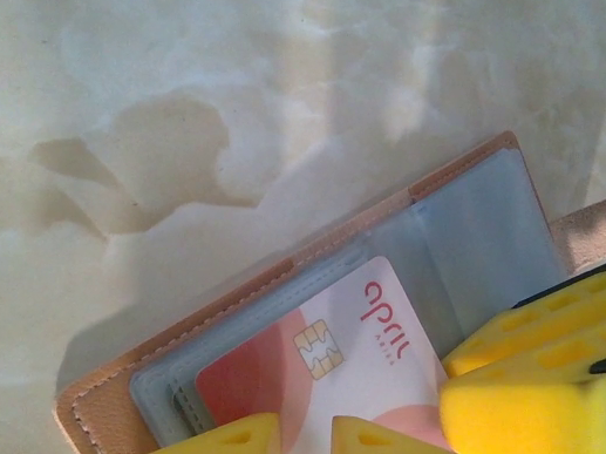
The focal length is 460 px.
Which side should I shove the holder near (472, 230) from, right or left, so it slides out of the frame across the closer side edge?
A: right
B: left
B
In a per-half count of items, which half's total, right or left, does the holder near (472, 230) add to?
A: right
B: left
A
